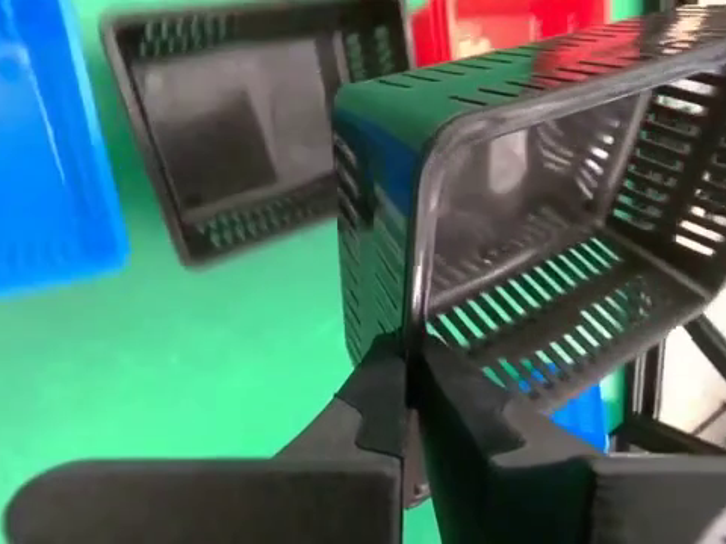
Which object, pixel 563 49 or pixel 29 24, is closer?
pixel 563 49

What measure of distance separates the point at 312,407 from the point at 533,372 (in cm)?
22.4

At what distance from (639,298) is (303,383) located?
23.0 cm

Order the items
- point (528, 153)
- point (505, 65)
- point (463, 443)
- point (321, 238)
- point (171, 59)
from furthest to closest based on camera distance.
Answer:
point (321, 238) → point (171, 59) → point (528, 153) → point (505, 65) → point (463, 443)

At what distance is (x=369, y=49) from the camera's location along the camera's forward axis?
0.949 feet

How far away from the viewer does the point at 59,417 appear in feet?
0.877

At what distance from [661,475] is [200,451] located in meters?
0.327

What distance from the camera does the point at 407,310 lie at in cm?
9.5

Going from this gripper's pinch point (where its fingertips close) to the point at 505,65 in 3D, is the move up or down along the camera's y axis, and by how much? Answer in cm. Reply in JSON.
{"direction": "up", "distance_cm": 6.8}

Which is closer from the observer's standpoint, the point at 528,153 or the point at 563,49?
the point at 563,49

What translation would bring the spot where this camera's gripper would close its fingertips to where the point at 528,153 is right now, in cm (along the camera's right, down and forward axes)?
(4.9, -6.3, 6.5)

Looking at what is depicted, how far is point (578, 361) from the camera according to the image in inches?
6.64

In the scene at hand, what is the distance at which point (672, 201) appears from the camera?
19.5cm

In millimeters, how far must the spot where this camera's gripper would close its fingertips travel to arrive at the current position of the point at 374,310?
17

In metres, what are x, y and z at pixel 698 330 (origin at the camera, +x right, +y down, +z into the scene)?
(0.368, 0.064, 0.530)

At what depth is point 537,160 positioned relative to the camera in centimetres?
17.9

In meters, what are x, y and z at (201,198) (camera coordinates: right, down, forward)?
(-0.090, -0.041, 0.274)

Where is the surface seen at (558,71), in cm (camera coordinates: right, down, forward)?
(4.3, -4.4, 10.6)

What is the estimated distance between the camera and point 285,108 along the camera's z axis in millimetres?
290

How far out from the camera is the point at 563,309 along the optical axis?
0.184 meters

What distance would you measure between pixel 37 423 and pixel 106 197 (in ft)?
0.481

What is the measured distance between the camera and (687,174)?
7.47 inches

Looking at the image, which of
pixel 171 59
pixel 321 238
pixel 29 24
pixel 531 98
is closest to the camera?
pixel 531 98

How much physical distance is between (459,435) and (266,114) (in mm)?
255

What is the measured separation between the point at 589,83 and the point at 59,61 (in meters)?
0.196

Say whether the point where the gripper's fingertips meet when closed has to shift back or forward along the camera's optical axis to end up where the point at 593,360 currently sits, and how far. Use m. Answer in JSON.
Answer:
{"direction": "forward", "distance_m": 0.060}

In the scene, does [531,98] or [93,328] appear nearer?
[531,98]
